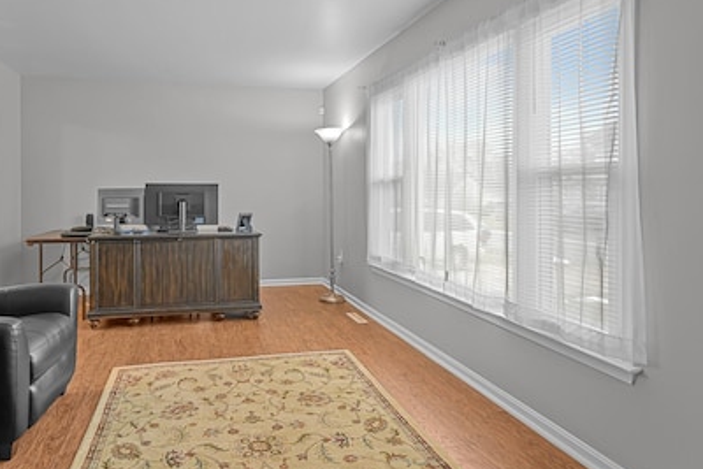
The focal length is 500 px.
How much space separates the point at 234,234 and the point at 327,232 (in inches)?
72.2

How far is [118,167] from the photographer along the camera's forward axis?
5.62m

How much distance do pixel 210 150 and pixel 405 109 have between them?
293cm

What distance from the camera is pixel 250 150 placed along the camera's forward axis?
20.0ft

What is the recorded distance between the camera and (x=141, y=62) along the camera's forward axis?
4790mm

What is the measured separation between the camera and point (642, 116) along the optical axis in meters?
2.05

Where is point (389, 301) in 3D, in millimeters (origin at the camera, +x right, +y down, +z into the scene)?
(302, 572, 4531)

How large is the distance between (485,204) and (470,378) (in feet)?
3.60

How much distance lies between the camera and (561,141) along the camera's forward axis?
2397 mm

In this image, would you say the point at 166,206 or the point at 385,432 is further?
the point at 166,206

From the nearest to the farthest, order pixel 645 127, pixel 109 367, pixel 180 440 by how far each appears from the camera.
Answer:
pixel 645 127 < pixel 180 440 < pixel 109 367

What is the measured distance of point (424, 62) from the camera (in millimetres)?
3613

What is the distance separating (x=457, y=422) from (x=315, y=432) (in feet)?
2.51

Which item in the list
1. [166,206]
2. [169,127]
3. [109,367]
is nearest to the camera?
[109,367]

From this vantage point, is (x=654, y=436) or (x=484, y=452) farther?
(x=484, y=452)

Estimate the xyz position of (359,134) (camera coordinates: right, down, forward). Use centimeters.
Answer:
(5, -105, 514)

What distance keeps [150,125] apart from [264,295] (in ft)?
8.06

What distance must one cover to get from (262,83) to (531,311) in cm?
436

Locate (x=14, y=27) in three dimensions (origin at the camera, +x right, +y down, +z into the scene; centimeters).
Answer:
(-272, -167, 362)

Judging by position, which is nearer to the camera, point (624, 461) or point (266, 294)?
point (624, 461)

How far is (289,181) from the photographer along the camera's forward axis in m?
6.29

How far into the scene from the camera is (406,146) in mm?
3970

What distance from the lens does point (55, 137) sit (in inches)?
211
